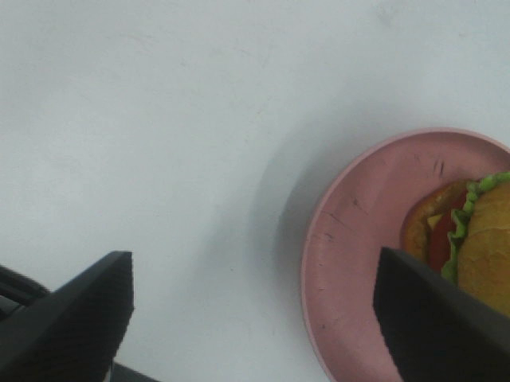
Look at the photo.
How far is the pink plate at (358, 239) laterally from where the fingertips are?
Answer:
Maybe 0.078 m to the right.
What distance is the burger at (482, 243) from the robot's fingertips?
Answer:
0.161 m away.
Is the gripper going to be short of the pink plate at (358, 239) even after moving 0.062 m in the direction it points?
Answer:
yes
